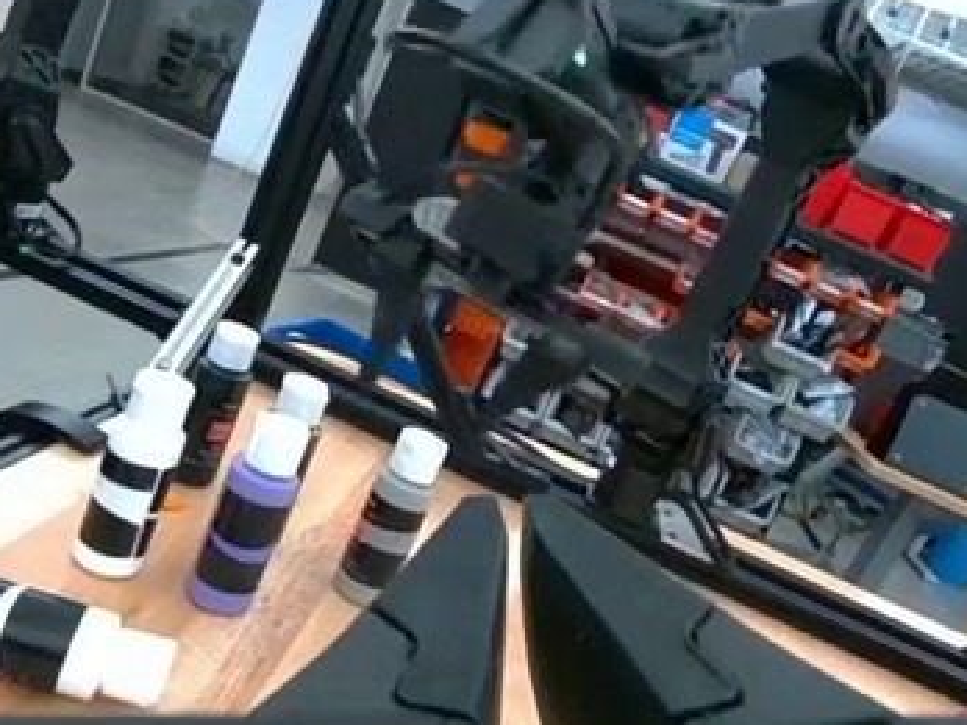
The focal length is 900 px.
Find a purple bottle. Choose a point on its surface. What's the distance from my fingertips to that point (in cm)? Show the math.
Where the fingertips would meet: pixel (508, 528), depth ≈ 10.9 cm
Purple bottle: pixel (259, 495), depth ≈ 41.8 cm
Ahead = object depth - fingertip depth = 41.8 - 10.9 = 30.9 cm
Right of the fingertips ≈ -8.5 cm
Down from the fingertips ≈ 3.8 cm
Distance = √(ahead² + right² + down²) = √(30.9² + (-8.5)² + 3.8²) = 32.3 cm
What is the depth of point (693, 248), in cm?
225.9
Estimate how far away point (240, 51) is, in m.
4.615
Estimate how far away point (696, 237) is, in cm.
223.5
